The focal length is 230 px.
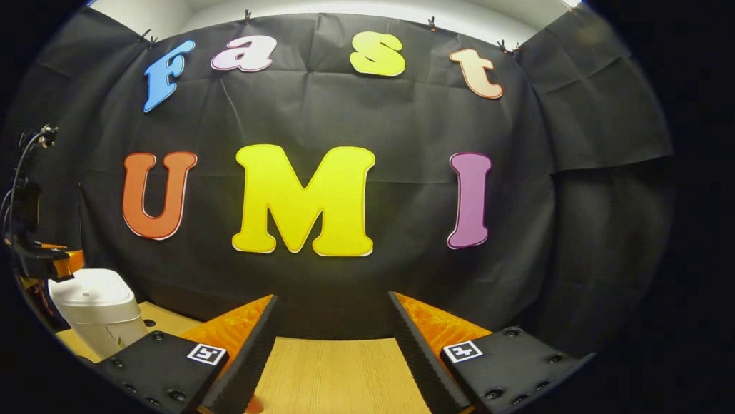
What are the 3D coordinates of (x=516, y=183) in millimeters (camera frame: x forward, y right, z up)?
(681, 531, 81)

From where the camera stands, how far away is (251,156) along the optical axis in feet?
1.75

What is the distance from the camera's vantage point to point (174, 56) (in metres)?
0.44

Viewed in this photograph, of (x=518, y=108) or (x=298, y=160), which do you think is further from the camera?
(x=518, y=108)

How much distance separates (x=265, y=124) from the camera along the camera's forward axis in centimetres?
54.6

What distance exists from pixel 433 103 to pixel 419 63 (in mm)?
209

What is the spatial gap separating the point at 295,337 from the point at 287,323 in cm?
7.5

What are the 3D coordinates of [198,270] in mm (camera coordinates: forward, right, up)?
(493, -462, -212)

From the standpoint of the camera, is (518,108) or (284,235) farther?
(518,108)

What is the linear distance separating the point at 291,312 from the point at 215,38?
3.738 feet

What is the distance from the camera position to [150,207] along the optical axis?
0.46 meters

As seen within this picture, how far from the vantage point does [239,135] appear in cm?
53.1

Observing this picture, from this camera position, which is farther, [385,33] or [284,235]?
[385,33]

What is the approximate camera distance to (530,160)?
2.294ft

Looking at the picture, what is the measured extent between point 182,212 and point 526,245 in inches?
44.64

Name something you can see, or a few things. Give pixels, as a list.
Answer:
- wooden table [341, 374]

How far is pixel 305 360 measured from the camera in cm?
49.9

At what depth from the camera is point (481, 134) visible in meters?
0.67
